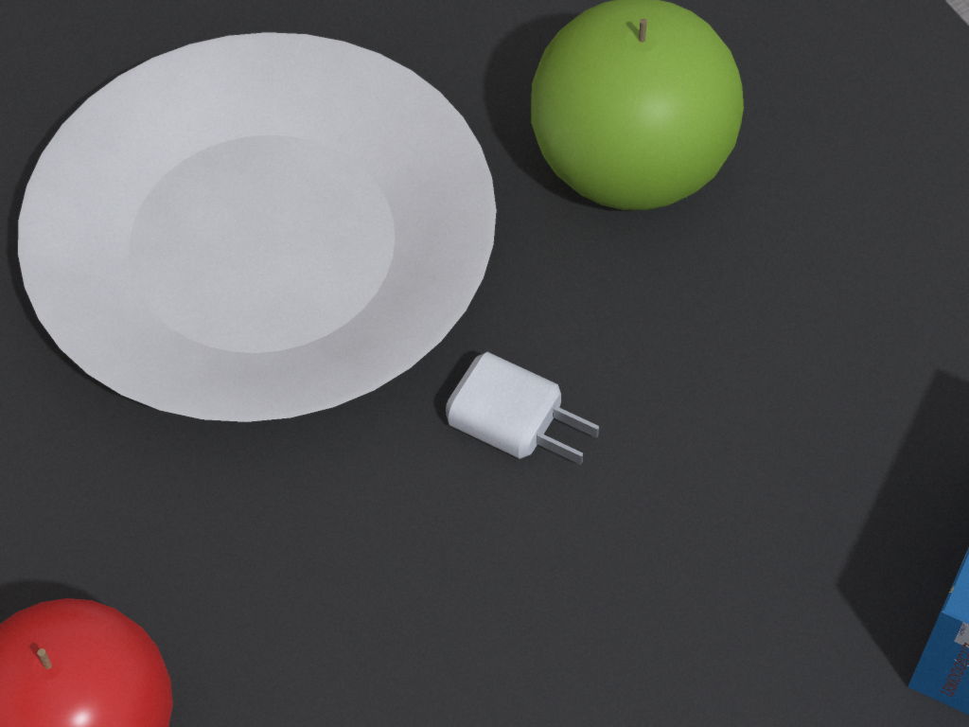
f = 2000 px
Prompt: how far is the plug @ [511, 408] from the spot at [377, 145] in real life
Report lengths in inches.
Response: Roughly 5.4 inches.

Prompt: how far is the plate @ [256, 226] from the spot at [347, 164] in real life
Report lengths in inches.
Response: Roughly 1.8 inches.

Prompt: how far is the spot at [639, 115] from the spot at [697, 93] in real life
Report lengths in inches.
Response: Roughly 0.9 inches.

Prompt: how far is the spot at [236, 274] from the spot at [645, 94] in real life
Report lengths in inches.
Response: Roughly 6.8 inches.

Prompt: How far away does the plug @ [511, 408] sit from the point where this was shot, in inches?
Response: Somewhere near 28.5 inches.

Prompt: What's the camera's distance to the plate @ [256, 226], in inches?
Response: About 30.8 inches.

